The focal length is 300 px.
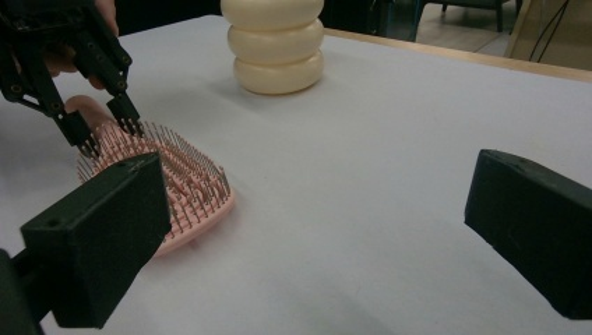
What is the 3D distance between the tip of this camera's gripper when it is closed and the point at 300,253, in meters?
0.066

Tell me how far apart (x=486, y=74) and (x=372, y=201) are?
9.80 inches

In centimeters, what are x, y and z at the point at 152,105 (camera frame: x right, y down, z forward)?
(-15.3, -6.6, 32.5)

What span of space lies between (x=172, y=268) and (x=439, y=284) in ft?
0.444

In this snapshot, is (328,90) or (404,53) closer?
(328,90)

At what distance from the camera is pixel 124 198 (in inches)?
2.63

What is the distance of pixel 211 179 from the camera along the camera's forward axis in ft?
0.656

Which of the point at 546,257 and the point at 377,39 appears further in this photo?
the point at 377,39

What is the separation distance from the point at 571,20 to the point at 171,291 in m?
1.553

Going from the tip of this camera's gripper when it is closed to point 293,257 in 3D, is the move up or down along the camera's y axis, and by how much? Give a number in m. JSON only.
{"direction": "down", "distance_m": 0.042}

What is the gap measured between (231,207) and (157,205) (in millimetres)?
109

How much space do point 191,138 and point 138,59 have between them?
28.0 cm

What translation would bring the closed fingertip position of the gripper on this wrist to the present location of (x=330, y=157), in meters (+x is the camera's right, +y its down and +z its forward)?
(0.018, -0.014, 0.119)

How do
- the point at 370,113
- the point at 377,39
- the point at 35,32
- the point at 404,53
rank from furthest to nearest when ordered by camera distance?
the point at 377,39 > the point at 404,53 > the point at 370,113 > the point at 35,32

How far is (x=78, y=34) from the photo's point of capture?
0.750ft

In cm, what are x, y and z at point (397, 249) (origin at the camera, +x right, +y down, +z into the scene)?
(5.4, 4.4, 16.2)

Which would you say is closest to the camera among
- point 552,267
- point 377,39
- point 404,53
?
point 552,267

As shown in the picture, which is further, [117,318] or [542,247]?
[117,318]

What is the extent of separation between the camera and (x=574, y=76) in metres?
0.365

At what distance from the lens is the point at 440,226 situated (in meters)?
0.171

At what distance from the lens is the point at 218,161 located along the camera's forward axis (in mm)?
237

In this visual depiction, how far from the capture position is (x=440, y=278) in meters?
0.146

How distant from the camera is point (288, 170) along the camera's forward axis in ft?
0.727

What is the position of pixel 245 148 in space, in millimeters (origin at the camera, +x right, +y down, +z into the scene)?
(-41, -15, 248)

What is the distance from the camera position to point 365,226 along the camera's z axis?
0.175 meters

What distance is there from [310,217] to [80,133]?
18.2cm

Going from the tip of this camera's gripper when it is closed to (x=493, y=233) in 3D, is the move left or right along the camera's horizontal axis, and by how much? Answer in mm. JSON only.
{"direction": "right", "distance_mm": 46}
